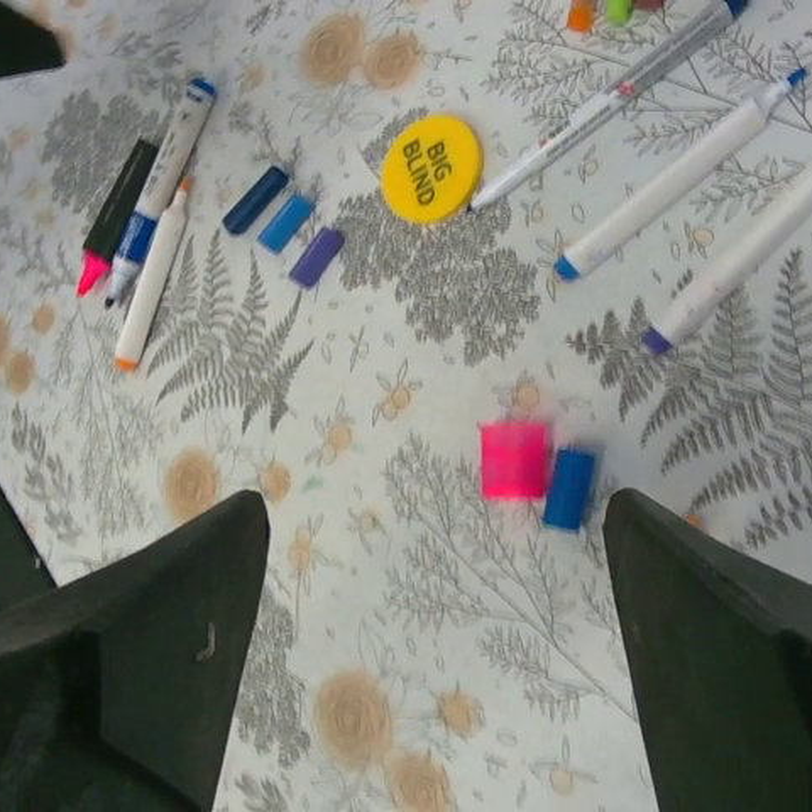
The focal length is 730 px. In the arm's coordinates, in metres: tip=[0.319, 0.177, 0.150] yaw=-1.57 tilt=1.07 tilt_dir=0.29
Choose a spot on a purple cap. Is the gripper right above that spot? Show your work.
Purple cap: pixel (318, 254)
Spot straight below the gripper: (620, 502)
Gap right in the image ≈ -0.140 m
Gap up in the image ≈ 0.119 m
Image right, in the arm's axes = (cos(yaw), sin(yaw)) = (cos(-1.57), sin(-1.57)) = (0.001, -1.000)
Image up, in the arm's axes = (-sin(yaw), cos(yaw)) = (1.000, 0.001)
Move = gap right × image right + gap up × image up = -0.140 × (0.001, -1.000) + 0.119 × (1.000, 0.001) = (0.119, 0.140) m
Target = tip + move = (0.319, 0.177) + (0.119, 0.140) = (0.438, 0.317) m
Distance to move = √(0.119² + 0.140²) = 0.184 m
Lined up (within 0.02 m)? 0.184 ≥ 0.02, so no
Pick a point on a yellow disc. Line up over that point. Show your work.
Yellow disc: pixel (433, 159)
Spot straight below the gripper: (620, 502)
Gap right in the image ≈ -0.078 m
Gap up in the image ≈ 0.153 m
Image right, in the arm's axes = (cos(yaw), sin(yaw)) = (cos(-1.57), sin(-1.57)) = (0.001, -1.000)
Image up, in the arm's axes = (-sin(yaw), cos(yaw)) = (1.000, 0.001)
Move = gap right × image right + gap up × image up = -0.078 × (0.001, -1.000) + 0.153 × (1.000, 0.001) = (0.153, 0.078) m
Target = tip + move = (0.319, 0.177) + (0.153, 0.078) = (0.472, 0.255) m
Distance to move = √(0.153² + 0.078²) = 0.172 m
Lined up before moving (within 0.02 m)? 0.172 ≥ 0.02, so no
